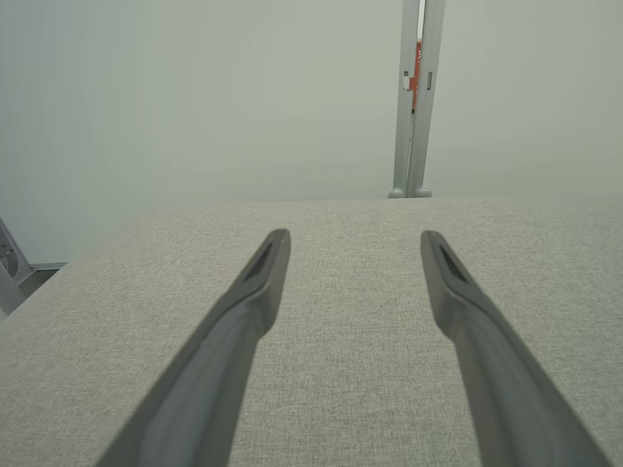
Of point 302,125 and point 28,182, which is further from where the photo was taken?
point 28,182

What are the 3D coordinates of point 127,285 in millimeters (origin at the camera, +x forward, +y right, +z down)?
(318, -173, 49)

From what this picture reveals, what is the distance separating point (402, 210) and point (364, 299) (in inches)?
6.81

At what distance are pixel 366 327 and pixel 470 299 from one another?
176 millimetres

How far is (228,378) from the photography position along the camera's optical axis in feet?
0.23

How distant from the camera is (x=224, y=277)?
308 mm

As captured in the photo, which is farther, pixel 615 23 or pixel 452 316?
pixel 615 23

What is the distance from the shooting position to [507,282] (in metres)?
0.26

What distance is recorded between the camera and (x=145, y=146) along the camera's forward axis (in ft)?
2.36

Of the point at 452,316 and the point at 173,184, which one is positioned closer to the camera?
the point at 452,316

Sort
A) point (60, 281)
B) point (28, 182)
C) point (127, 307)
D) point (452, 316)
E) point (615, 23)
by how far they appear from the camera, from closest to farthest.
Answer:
point (452, 316)
point (127, 307)
point (60, 281)
point (615, 23)
point (28, 182)

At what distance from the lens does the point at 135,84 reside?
0.65 metres

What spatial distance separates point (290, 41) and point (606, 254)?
0.60 metres

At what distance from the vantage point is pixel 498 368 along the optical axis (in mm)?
59

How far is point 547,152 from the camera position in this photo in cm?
68.1

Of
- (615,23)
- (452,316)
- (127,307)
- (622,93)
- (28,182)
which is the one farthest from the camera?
(28,182)

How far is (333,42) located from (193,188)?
0.45 metres

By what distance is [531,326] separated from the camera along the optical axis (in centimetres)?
22.3

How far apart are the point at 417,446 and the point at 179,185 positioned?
73.3 cm

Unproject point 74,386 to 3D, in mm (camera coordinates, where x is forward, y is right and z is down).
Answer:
(231, -162, 105)

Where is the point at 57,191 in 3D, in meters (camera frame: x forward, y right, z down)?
(0.782, -0.589, -0.100)

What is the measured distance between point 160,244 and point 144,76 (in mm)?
450

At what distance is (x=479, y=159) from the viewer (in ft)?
2.30
